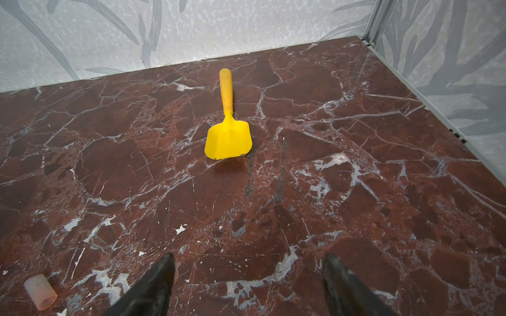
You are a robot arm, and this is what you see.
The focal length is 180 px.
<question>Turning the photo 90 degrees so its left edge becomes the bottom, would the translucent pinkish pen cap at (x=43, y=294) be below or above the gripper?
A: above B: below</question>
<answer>B</answer>
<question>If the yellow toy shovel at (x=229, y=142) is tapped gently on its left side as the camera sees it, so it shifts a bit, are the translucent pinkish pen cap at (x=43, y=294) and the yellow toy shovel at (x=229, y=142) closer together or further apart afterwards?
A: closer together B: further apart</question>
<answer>B</answer>
